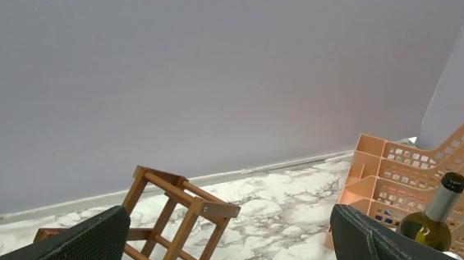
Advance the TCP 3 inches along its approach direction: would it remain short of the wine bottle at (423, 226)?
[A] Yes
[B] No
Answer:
A
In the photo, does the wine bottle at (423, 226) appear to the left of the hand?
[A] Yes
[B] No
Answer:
B
